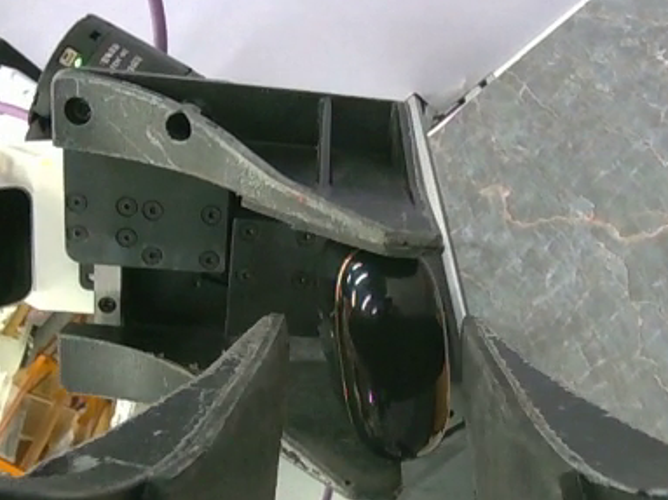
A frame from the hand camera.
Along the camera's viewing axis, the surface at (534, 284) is 508 mm out.
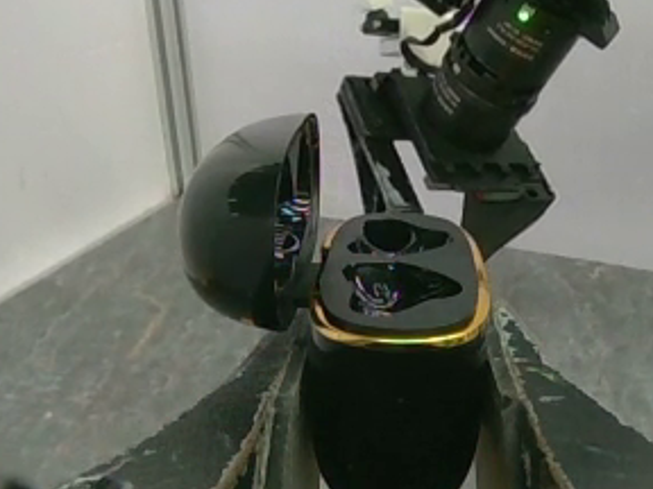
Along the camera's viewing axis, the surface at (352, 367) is 112 mm out.
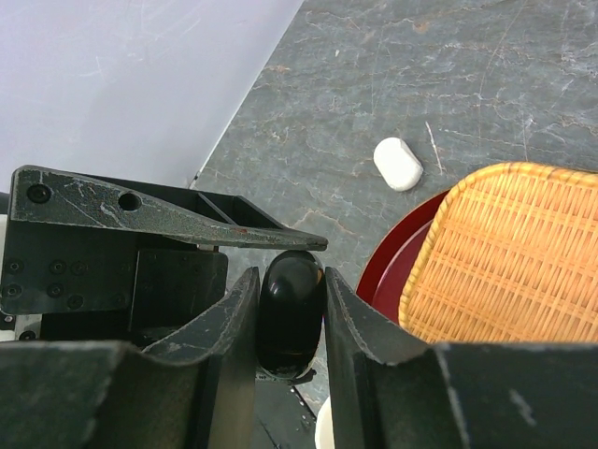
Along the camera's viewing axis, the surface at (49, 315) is 163 mm out.
